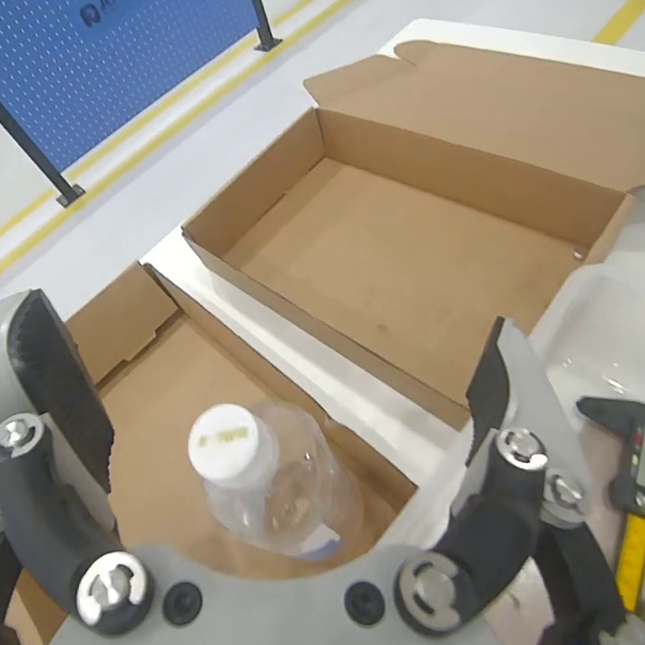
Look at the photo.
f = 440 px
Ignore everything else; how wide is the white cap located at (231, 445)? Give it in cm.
3.5

